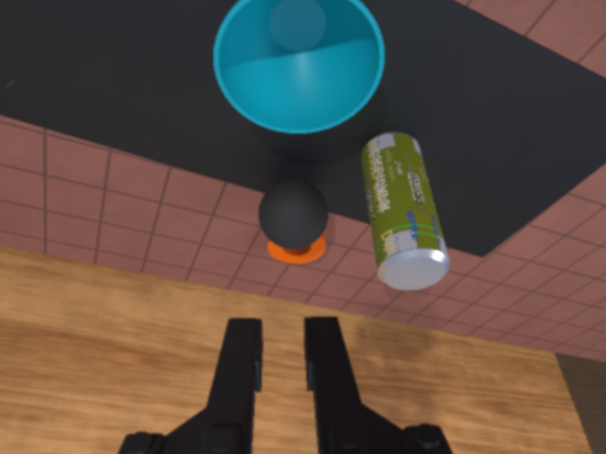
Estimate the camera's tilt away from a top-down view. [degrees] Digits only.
51

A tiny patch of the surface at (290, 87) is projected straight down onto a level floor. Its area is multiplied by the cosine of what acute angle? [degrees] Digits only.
55

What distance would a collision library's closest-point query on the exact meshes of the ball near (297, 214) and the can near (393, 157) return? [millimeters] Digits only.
41

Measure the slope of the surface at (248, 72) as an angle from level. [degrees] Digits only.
59

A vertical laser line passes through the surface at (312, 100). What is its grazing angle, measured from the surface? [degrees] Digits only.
29

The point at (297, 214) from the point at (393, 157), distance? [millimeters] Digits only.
95

